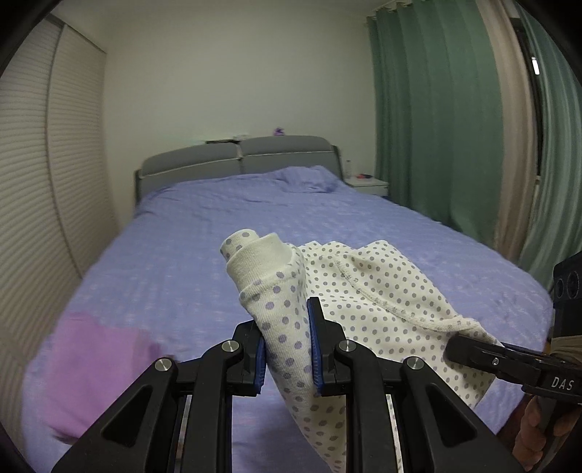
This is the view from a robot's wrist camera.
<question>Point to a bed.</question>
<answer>column 218, row 225</answer>
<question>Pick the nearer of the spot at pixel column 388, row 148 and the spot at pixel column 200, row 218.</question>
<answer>The spot at pixel column 200, row 218.</answer>
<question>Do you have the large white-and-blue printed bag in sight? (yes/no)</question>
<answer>No.</answer>
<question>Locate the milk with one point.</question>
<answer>Milk not visible.</answer>
